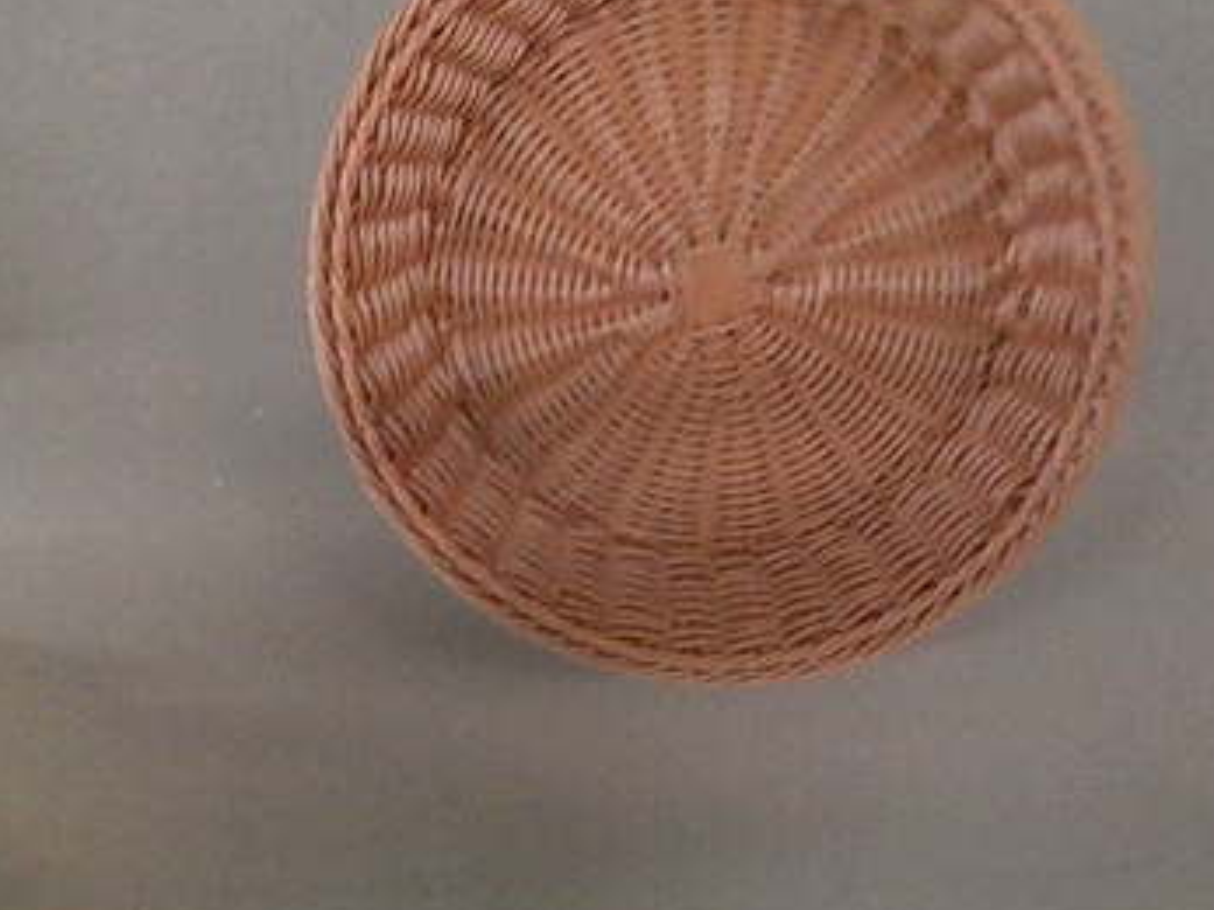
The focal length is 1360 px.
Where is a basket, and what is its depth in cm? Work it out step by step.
Pixel: (732, 243)
Endpoints: (313, 264), (1145, 264)
Size in pixels = 1145 - 313 = 832 px
True size ≈ 28.9 cm
Distance from the camera = focal length × true size / size in pixels = 1360 × 28.9 / 832 = 47.2 cm
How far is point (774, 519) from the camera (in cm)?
54.8
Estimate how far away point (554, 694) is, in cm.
58.9
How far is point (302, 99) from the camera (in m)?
0.515
